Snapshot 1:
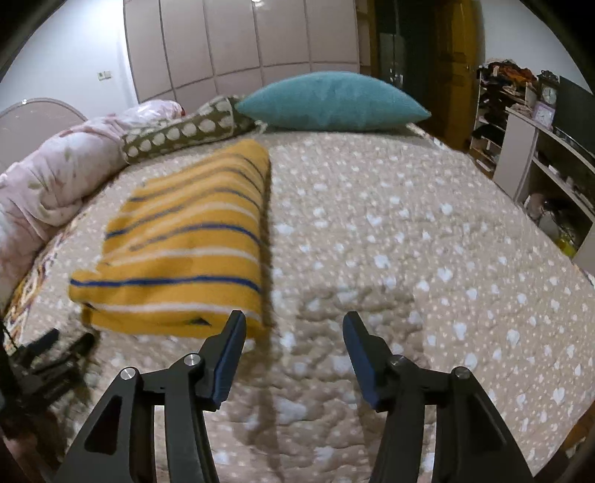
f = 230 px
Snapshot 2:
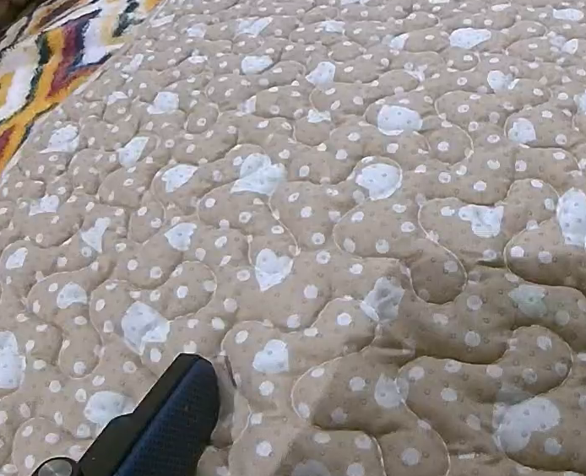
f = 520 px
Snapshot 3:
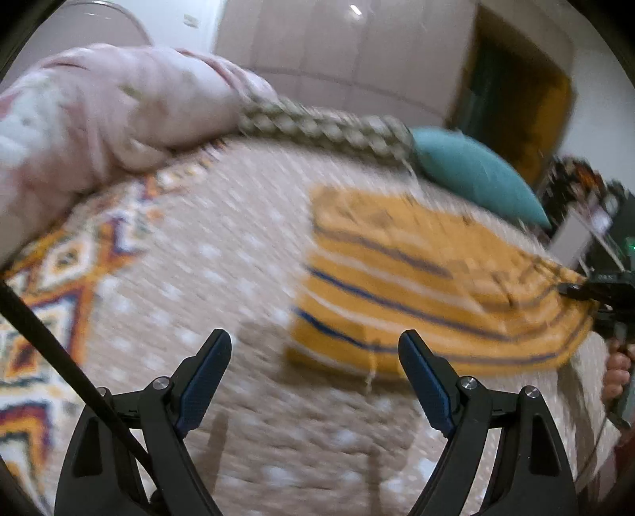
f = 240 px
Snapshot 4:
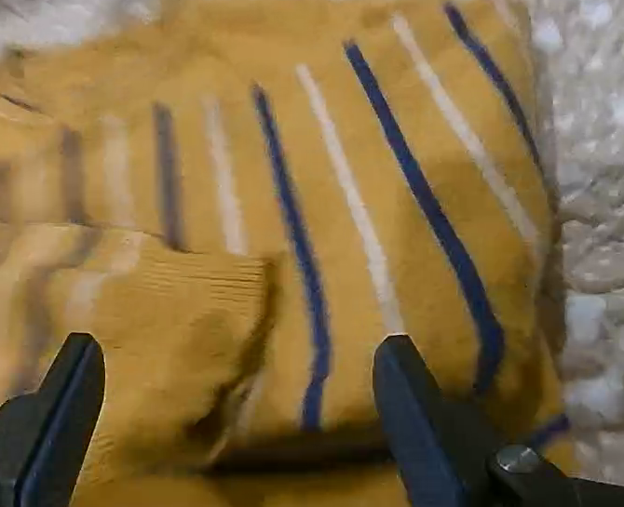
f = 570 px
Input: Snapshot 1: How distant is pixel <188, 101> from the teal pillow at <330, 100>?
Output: 193.9 centimetres
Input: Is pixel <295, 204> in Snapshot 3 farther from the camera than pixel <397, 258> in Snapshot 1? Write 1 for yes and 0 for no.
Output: 1
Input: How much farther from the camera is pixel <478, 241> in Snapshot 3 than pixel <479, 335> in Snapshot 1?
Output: 16.3 centimetres
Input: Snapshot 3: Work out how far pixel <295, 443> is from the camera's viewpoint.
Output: 11.4 centimetres
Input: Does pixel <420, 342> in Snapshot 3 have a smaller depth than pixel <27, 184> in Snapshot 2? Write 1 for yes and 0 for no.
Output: 1
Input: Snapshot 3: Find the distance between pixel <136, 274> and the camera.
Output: 17.1 centimetres
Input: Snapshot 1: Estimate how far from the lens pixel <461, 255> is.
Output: 18.4 centimetres
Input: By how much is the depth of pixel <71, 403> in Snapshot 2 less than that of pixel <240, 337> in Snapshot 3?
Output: 4.2 centimetres
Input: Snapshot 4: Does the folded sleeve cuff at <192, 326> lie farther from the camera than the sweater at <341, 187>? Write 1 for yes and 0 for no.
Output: 0
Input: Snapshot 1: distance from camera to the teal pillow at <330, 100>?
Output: 39.6 centimetres
